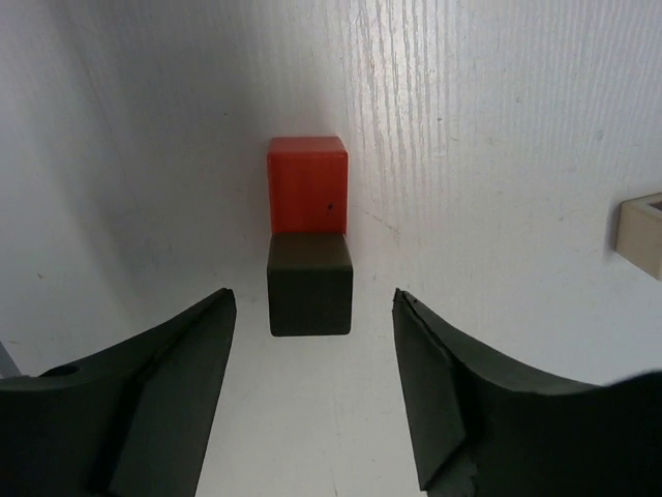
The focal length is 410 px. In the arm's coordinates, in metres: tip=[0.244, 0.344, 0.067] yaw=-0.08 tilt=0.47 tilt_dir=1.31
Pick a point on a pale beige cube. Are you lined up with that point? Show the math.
Pale beige cube: pixel (639, 225)
Going straight down, the gripper lands at: (314, 299)
Error right in the picture ≈ 0.155 m
Error up in the picture ≈ 0.012 m
Picture right, in the arm's axes = (cos(yaw), sin(yaw)) = (cos(-0.08), sin(-0.08)) = (0.997, -0.080)
Picture up, in the arm's axes = (-sin(yaw), cos(yaw)) = (0.080, 0.997)
Move = error right × picture right + error up × picture up = 0.155 × (0.997, -0.080) + 0.012 × (0.080, 0.997) = (0.155, 0.000) m
Target = tip + move = (0.244, 0.344) + (0.155, 0.000) = (0.399, 0.344) m
Length of the move = √(0.155² + 0.000²) = 0.155 m
Lined up (within 0.02 m)? 0.155 ≥ 0.02, so no
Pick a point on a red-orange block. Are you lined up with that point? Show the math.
Red-orange block: pixel (306, 165)
Going straight down, the gripper lands at: (314, 299)
Error right in the picture ≈ -0.002 m
Error up in the picture ≈ 0.046 m
Picture right, in the arm's axes = (cos(yaw), sin(yaw)) = (cos(-0.08), sin(-0.08)) = (0.997, -0.080)
Picture up, in the arm's axes = (-sin(yaw), cos(yaw)) = (0.080, 0.997)
Move = error right × picture right + error up × picture up = -0.002 × (0.997, -0.080) + 0.046 × (0.080, 0.997) = (0.002, 0.046) m
Target = tip + move = (0.244, 0.344) + (0.002, 0.046) = (0.246, 0.390) m
Length of the move = √(0.002² + 0.046²) = 0.046 m
Lined up (within 0.02 m)? 0.046 ≥ 0.02, so no
